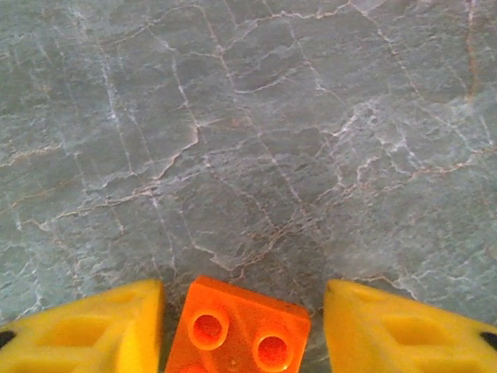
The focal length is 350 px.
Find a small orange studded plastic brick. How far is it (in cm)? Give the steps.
Pixel: (239, 335)
Opposite edges: (178, 327), (300, 362)
Span in the image = sqrt((300 - 178)**2 + (362 - 327)**2) = 127 px
Real span ~ 3.1 cm
Depth = focal length * real span / span in the image = 350 * 3.1 / 127 = 8.5 cm
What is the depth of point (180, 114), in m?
0.10
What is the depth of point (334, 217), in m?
0.10
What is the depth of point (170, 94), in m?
0.10
